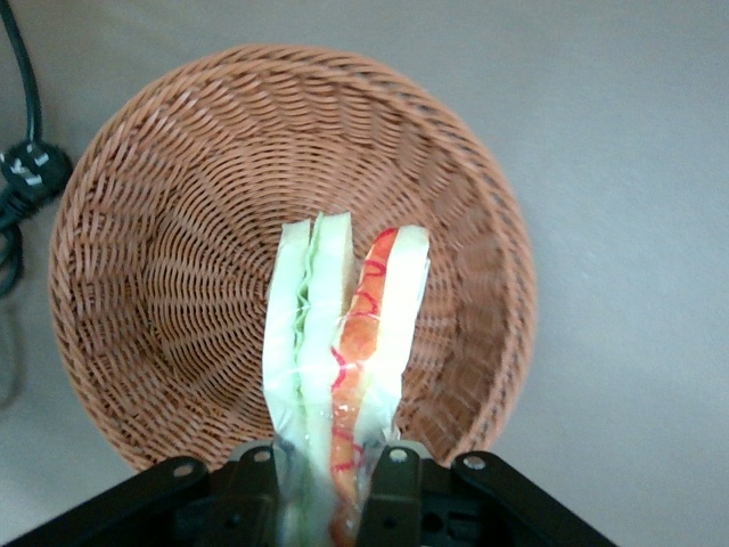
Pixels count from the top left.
When you look at this picture and think about how far things are from the camera, which would you say is nearer, pixel (42,334) or pixel (427,331)? Answer: I'd say pixel (427,331).
Find the distance between pixel (29,345) and pixel (209,90). Round it. Answer: Best guess: 25 cm.
Say the depth of pixel (80,384). Round it. Answer: The camera is 28 cm from pixel (80,384).
